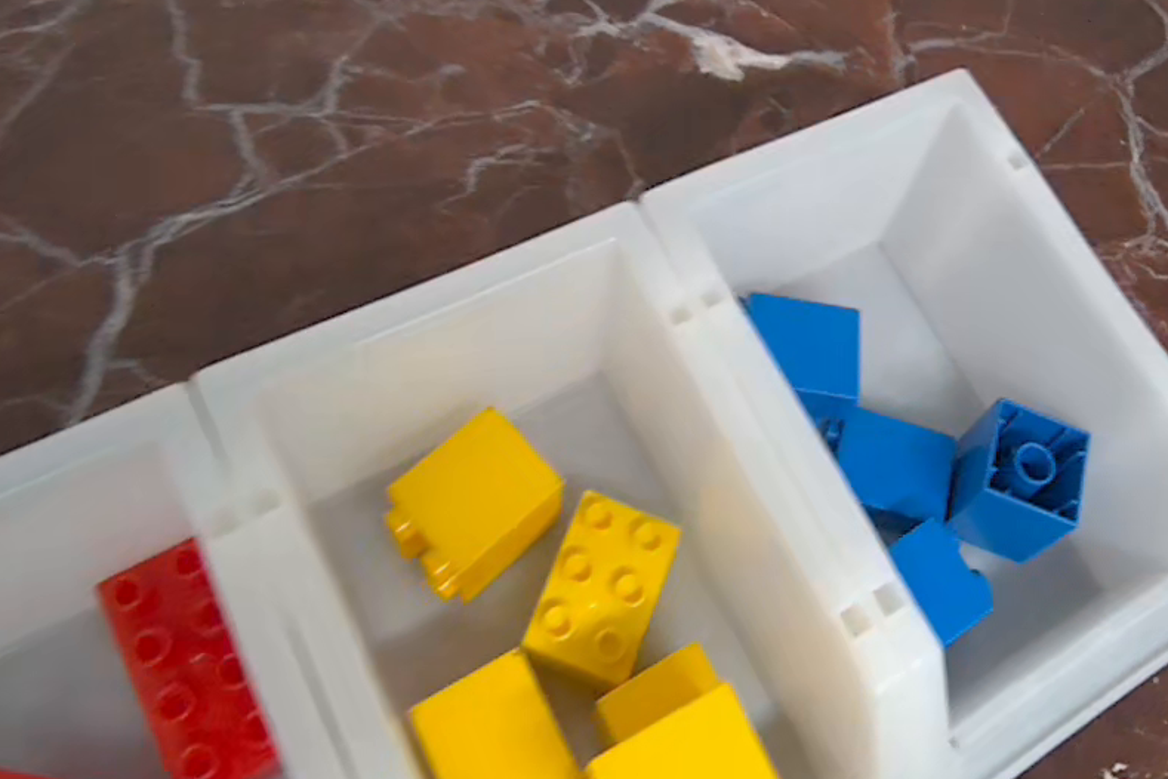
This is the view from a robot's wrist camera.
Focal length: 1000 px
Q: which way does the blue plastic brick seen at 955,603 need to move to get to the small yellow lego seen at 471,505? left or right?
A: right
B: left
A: B
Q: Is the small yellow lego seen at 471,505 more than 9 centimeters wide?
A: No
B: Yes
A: A
